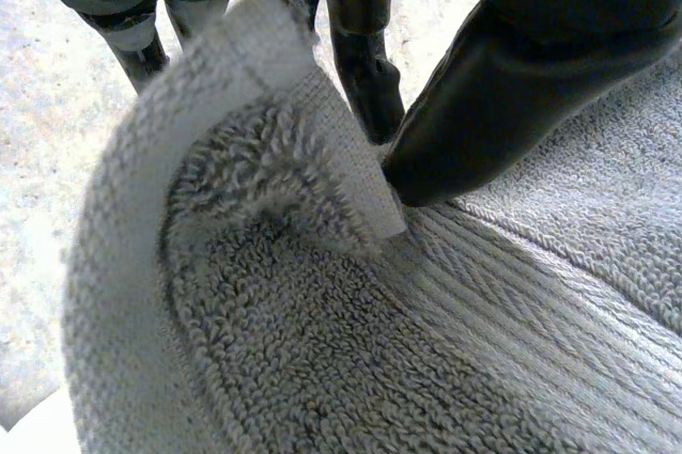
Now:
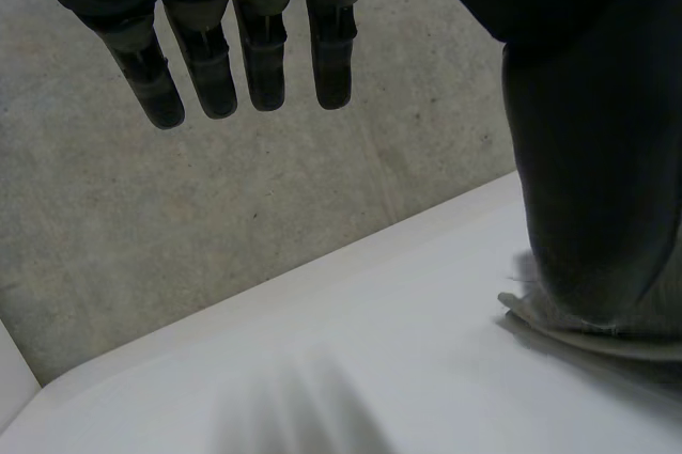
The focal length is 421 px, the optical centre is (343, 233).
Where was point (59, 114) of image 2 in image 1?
out of view
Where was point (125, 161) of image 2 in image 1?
[65, 146]
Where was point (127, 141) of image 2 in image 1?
[63, 121]
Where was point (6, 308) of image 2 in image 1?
out of view
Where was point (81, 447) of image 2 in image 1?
out of view
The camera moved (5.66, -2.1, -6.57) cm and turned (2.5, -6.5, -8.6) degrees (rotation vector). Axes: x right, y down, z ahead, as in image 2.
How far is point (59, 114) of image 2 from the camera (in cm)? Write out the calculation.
Match in image 1: out of view, so can't triangulate
Depth by eye ≈ 55.1 cm
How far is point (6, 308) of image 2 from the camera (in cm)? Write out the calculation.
Match in image 1: out of view, so can't triangulate
Depth by eye ≈ 55.8 cm
